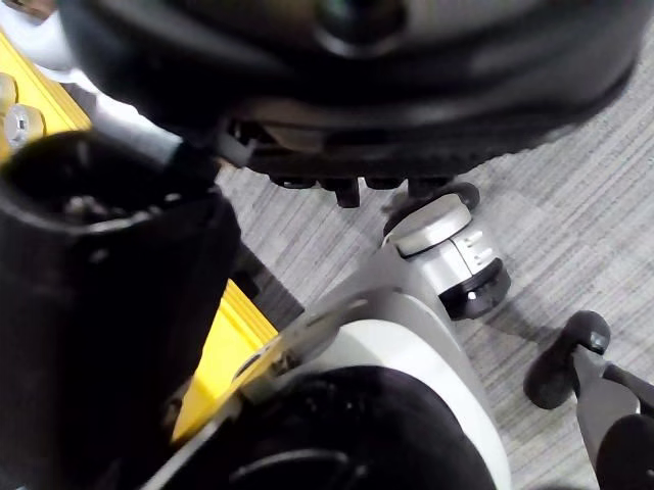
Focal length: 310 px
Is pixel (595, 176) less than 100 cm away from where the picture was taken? yes
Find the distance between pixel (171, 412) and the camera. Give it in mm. 101 mm
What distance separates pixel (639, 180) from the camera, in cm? 50.3 cm
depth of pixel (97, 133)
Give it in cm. 7.0 cm
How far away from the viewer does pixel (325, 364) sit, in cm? 11.0 cm
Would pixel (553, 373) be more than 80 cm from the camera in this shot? no
